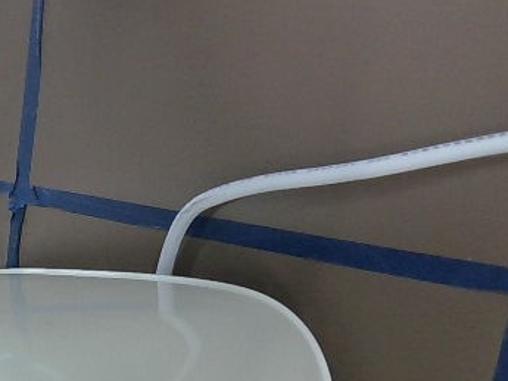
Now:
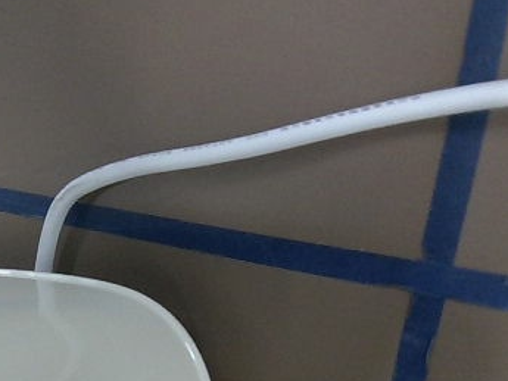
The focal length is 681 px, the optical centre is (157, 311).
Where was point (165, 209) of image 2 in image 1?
[282, 222]
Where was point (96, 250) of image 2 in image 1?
[213, 258]
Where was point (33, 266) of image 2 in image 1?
[154, 270]
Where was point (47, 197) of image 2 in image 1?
[166, 210]
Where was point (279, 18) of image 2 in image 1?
[397, 59]
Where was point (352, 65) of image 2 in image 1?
[465, 101]
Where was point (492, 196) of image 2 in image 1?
out of view
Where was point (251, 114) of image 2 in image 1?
[368, 140]
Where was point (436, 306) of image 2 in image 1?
out of view
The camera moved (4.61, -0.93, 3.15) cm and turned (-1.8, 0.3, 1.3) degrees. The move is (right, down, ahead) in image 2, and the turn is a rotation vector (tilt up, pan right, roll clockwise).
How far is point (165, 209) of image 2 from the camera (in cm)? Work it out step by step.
Match in image 1: (282, 222)
Lens distortion: small
Without the rotation = (282, 222) rotated by (1.8, -0.3, -1.3) degrees = (277, 197)
Parallax in x = 277 - 165 = 112 px
Pixels from centre = 277 - 157 = 120 px
Depth = (focal length · move right - pixels from centre · move ahead) / parallax = (681 · 4.61 - 120 · 3.15) / 112 = (3139.41 - 378) / 112 = 2761.41 / 112 = 24.7 cm
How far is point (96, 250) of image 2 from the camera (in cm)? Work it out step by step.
Match in image 1: (213, 258)
Lens distortion: small
Without the rotation = (213, 258) rotated by (1.8, -0.3, -1.3) degrees = (208, 235)
Parallax in x = 208 - 96 = 112 px
Pixels from centre = 208 - 157 = 51 px
Depth = (focal length · move right - pixels from centre · move ahead) / parallax = (681 · 4.61 - 51 · 3.15) / 112 = (3139.41 - 160.65) / 112 = 2978.76 / 112 = 26.6 cm
